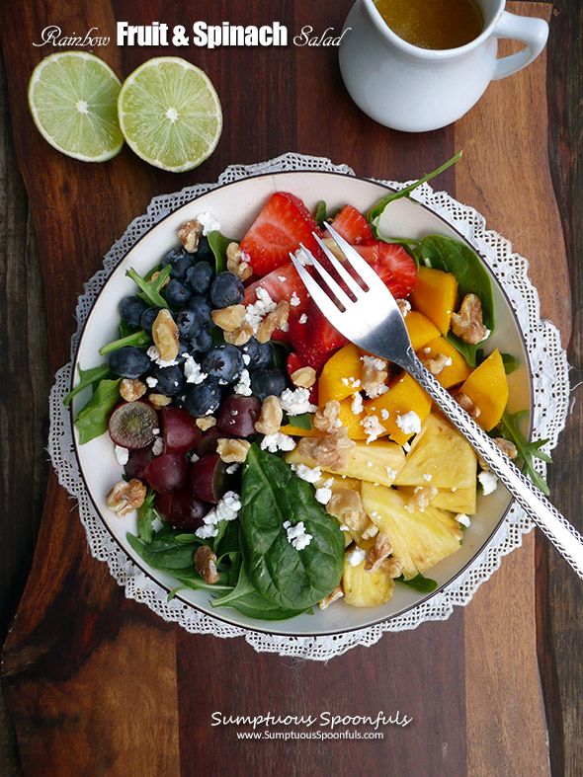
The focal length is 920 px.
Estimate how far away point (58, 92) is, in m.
0.43
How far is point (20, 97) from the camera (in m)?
0.44
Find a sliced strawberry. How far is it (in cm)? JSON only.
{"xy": [280, 233], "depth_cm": 39.9}
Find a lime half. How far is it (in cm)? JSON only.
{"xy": [170, 114], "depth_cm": 41.8}
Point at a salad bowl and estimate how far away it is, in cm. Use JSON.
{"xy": [237, 223], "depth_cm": 40.8}
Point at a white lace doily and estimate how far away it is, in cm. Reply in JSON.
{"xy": [495, 548], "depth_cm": 43.2}
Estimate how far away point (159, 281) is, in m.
0.39
